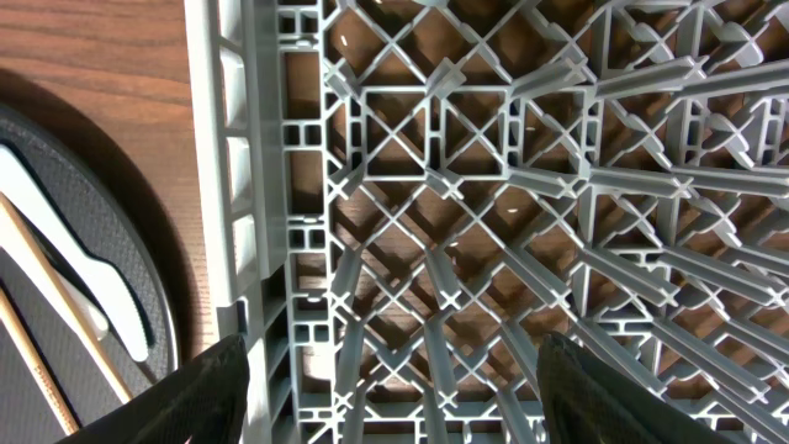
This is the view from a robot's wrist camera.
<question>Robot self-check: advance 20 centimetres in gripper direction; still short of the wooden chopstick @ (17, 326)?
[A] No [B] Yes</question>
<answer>A</answer>
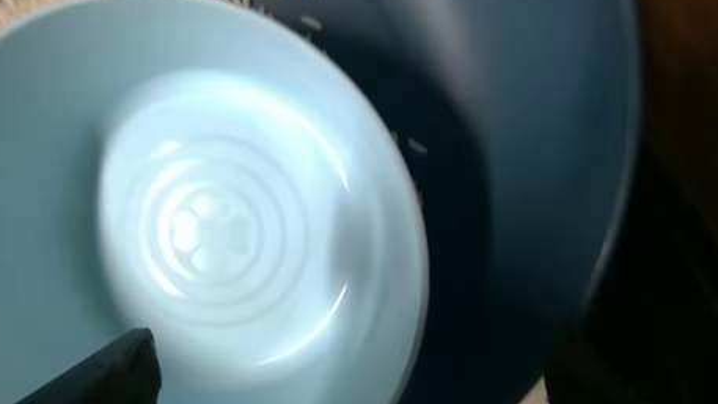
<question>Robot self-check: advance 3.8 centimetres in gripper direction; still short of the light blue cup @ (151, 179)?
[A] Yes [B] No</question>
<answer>A</answer>
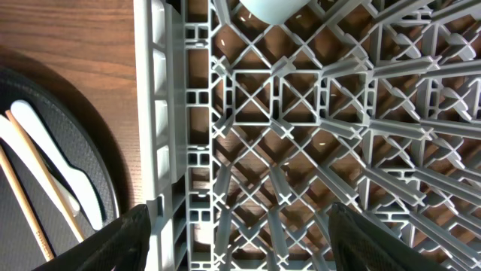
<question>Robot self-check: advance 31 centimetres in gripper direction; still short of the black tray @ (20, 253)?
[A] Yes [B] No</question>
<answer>B</answer>
